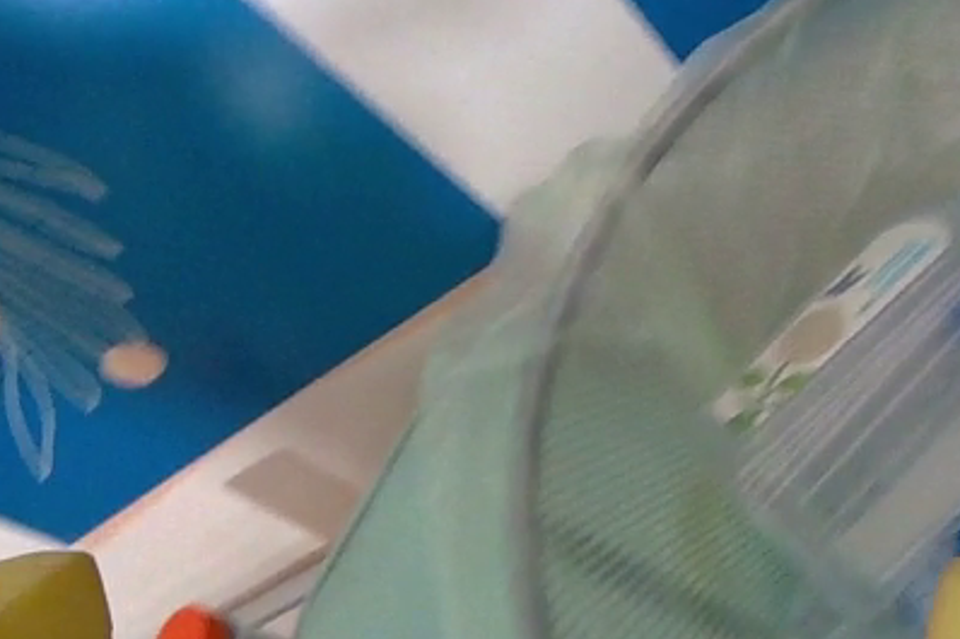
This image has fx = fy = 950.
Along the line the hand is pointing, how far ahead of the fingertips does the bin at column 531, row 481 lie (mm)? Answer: 108 mm
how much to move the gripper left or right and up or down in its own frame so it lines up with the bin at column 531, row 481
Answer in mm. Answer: 4 mm to the right, 74 mm down
